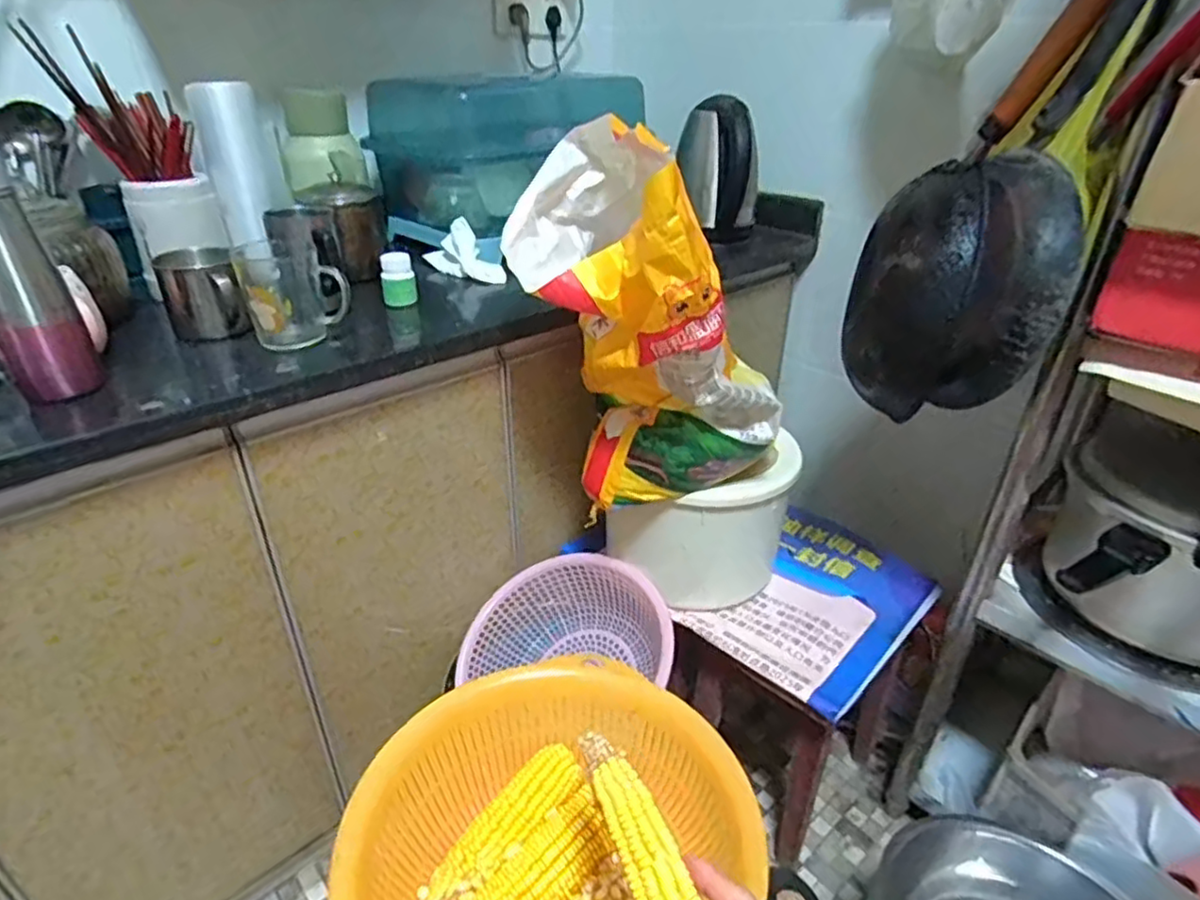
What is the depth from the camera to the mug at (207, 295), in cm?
78.5
